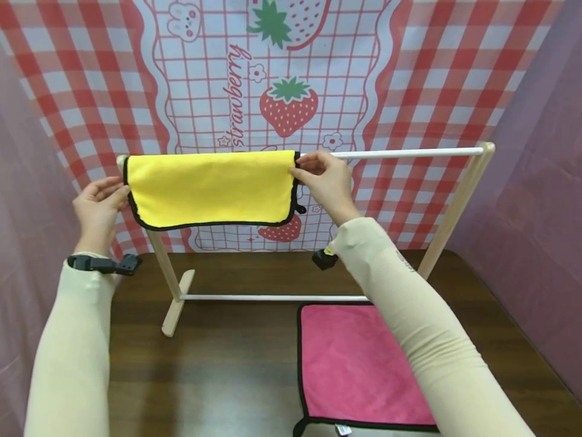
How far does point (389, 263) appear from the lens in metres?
0.380

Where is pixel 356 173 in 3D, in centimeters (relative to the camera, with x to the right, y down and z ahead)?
(16.5, -12.7, 77.5)

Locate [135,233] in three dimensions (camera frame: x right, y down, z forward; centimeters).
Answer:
(-47.1, 5.1, 84.3)

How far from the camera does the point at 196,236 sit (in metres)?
0.869

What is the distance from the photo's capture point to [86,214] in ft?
1.323

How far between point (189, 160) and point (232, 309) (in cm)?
44.5

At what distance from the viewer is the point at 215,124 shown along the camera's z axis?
62.5 centimetres

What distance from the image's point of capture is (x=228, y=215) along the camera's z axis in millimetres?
521

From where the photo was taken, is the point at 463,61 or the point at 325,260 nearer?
the point at 325,260

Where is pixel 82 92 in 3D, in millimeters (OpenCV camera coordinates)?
(-428, -288, 558)

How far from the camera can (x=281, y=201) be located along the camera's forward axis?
1.677 ft

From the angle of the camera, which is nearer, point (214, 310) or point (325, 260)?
point (325, 260)

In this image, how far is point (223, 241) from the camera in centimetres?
88.9

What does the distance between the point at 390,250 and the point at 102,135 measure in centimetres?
65.3

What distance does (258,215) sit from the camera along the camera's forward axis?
1.718 ft

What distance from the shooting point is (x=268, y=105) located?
622 mm

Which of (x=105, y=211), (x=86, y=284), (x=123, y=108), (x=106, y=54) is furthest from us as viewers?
(x=123, y=108)

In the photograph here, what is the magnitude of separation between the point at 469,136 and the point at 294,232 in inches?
19.37

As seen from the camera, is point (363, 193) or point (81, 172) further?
point (363, 193)

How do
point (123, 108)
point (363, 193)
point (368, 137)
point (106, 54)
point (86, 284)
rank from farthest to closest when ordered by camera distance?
point (363, 193) → point (368, 137) → point (123, 108) → point (106, 54) → point (86, 284)

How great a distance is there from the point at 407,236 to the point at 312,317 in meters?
0.408

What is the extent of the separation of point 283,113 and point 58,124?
0.472m

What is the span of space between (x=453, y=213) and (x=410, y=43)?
36.0 cm
